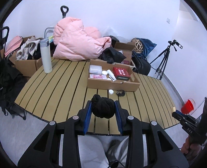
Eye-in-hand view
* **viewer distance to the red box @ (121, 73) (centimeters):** 54.8
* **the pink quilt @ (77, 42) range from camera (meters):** 0.504
